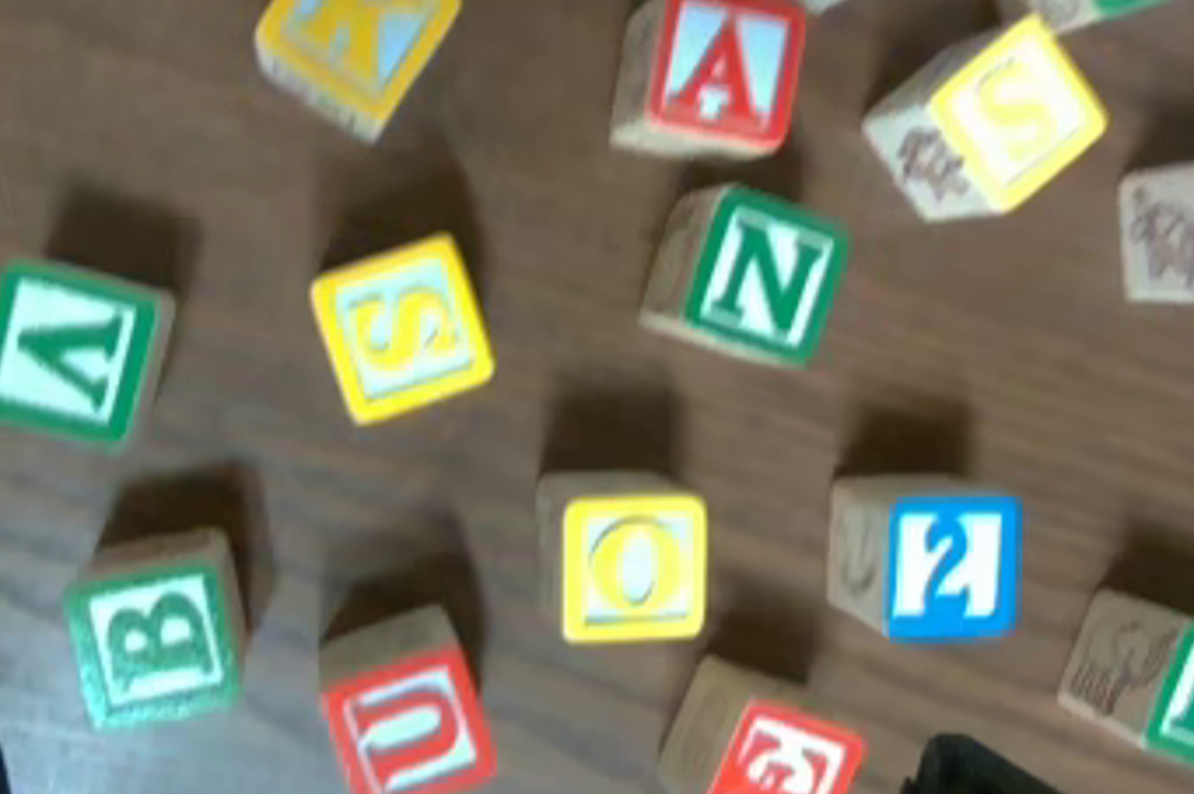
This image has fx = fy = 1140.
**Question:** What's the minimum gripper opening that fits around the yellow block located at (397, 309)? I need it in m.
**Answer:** 0.030

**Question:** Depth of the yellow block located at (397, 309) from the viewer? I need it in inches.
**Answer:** 8.8

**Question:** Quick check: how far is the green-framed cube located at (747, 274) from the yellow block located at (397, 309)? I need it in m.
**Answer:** 0.072

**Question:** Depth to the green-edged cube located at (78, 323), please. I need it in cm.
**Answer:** 21.7

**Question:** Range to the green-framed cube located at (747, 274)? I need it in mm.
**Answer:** 232

